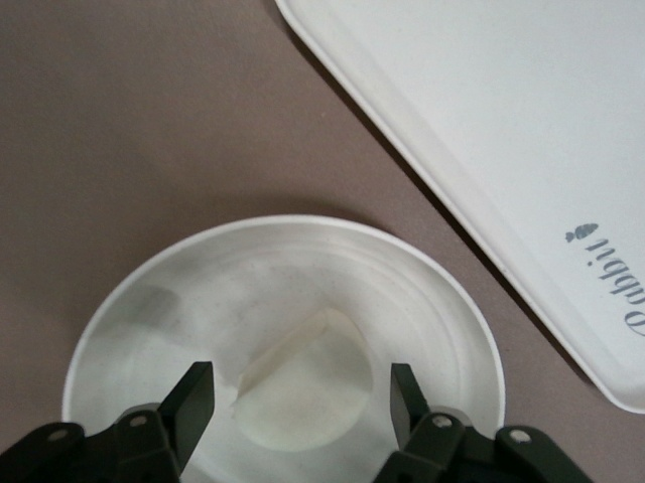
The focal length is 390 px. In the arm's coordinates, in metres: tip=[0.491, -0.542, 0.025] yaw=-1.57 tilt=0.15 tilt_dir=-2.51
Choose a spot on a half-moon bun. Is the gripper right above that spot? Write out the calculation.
Half-moon bun: at (302, 394)
Going straight down, the gripper lands at: (299, 361)
Offset right in the image ≈ 0.001 m
Offset up in the image ≈ -0.019 m
Image right, in the arm's axes = (cos(yaw), sin(yaw)) = (cos(-1.57), sin(-1.57)) = (0.001, -1.000)
Image up, in the arm's axes = (-sin(yaw), cos(yaw)) = (1.000, 0.001)
Move = offset right × image right + offset up × image up = 0.001 × (0.001, -1.000) + (-0.019) × (1.000, 0.001) = (-0.019, -0.001) m
New position = tip + move = (0.491, -0.542) + (-0.019, -0.001) = (0.472, -0.543) m
Distance to move = √((-0.019)² + (-0.001)²) = 0.019 m
Lined up (within 0.02 m)? 0.019 < 0.02, so yes
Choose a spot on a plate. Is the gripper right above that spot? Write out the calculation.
Plate: at (130, 291)
Going straight down, the gripper lands at: (299, 361)
Offset right in the image ≈ -0.067 m
Offset up in the image ≈ 0.046 m
Image right, in the arm's axes = (cos(yaw), sin(yaw)) = (cos(-1.57), sin(-1.57)) = (0.001, -1.000)
Image up, in the arm's axes = (-sin(yaw), cos(yaw)) = (1.000, 0.001)
Move = offset right × image right + offset up × image up = -0.067 × (0.001, -1.000) + 0.046 × (1.000, 0.001) = (0.046, 0.067) m
New position = tip + move = (0.491, -0.542) + (0.046, 0.067) = (0.537, -0.475) m
Distance to move = √(0.046² + 0.067²) = 0.081 m
Lined up (within 0.02 m)? 0.081 ≥ 0.02, so no
